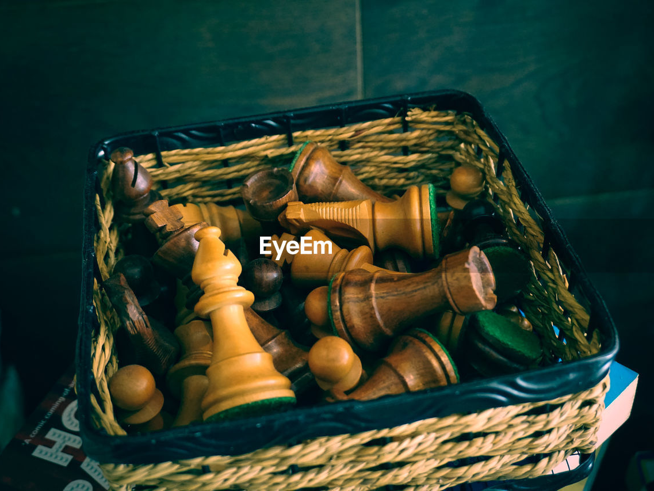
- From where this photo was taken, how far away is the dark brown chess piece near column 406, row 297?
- Approx. 29 centimeters
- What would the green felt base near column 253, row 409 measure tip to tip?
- Approx. 3 centimeters
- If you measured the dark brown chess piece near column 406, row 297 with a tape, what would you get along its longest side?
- Approx. 7 centimeters
